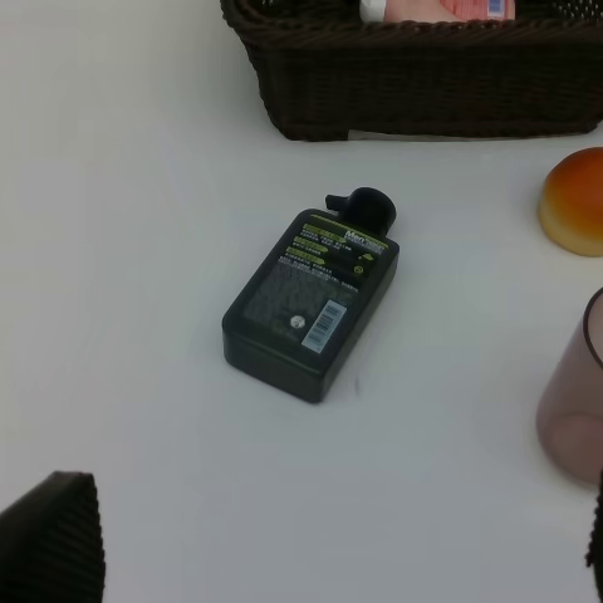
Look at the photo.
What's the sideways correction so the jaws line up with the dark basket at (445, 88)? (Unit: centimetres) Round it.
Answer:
right 8 cm
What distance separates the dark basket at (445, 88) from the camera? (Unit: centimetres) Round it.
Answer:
49 cm
